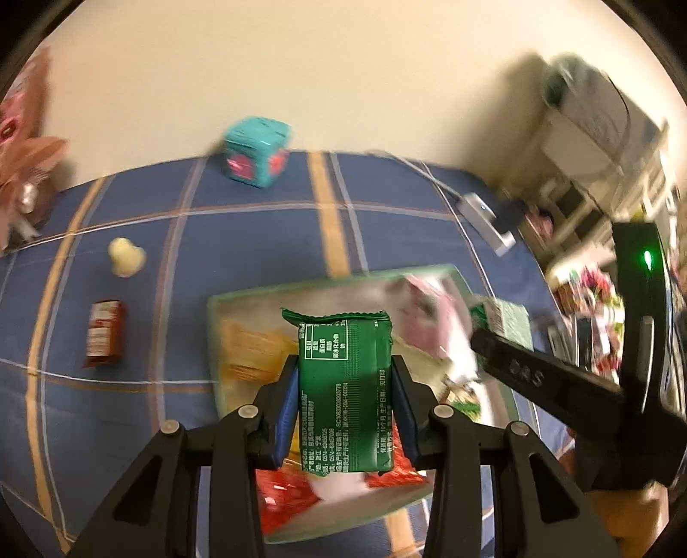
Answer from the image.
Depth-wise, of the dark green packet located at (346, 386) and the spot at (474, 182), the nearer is the dark green packet located at (346, 386).
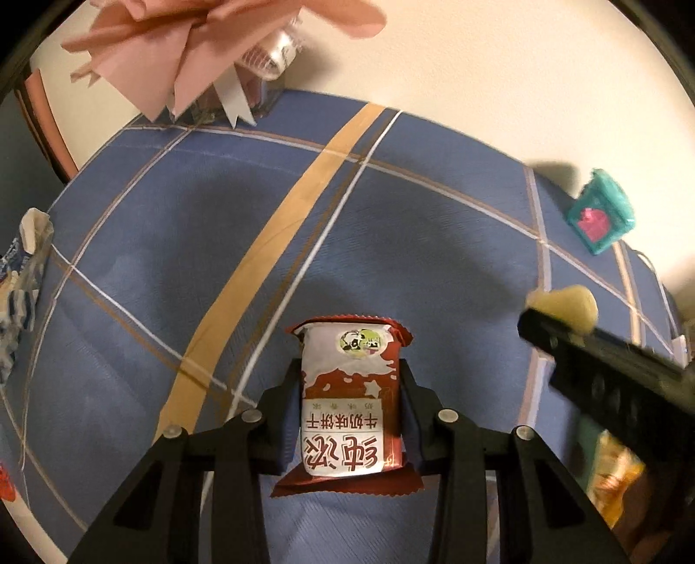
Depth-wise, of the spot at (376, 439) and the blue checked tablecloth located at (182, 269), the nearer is the spot at (376, 439).
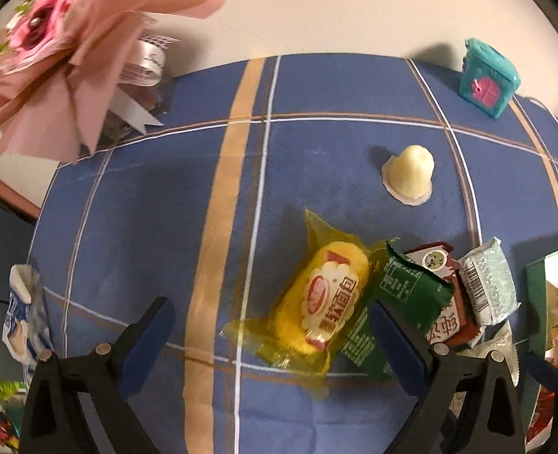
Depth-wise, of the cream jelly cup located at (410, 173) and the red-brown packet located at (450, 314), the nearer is the red-brown packet.
